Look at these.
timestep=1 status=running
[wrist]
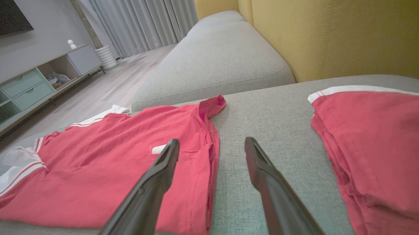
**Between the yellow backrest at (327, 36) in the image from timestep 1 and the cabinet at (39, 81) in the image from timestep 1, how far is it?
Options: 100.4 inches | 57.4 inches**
100.4 inches

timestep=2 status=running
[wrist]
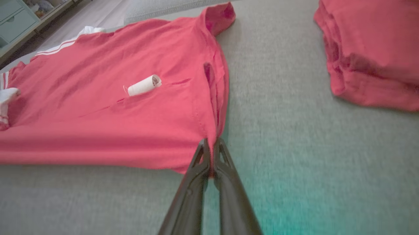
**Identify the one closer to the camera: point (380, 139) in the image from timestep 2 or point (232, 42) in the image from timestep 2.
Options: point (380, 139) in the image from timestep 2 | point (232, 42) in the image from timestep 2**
point (380, 139) in the image from timestep 2

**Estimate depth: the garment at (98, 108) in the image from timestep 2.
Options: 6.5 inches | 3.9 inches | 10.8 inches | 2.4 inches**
6.5 inches

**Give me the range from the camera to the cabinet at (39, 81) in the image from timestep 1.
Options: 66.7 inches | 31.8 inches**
66.7 inches

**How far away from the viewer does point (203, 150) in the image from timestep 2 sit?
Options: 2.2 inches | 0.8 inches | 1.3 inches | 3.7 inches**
3.7 inches

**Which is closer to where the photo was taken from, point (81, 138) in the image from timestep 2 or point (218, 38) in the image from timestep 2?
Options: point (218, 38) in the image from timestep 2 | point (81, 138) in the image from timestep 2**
point (81, 138) in the image from timestep 2

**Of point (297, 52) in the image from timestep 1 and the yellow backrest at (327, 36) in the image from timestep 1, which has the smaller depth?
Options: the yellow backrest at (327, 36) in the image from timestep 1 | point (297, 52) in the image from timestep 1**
the yellow backrest at (327, 36) in the image from timestep 1

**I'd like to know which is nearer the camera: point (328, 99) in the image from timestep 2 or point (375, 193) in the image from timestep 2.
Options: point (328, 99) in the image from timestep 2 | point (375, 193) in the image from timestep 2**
point (375, 193) in the image from timestep 2

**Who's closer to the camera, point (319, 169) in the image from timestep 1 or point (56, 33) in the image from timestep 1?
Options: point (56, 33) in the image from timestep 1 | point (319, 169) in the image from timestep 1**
point (319, 169) in the image from timestep 1

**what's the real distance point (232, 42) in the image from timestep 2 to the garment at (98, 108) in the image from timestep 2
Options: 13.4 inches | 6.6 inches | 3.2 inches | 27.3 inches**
6.6 inches

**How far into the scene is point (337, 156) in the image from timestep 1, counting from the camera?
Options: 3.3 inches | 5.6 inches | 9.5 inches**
5.6 inches

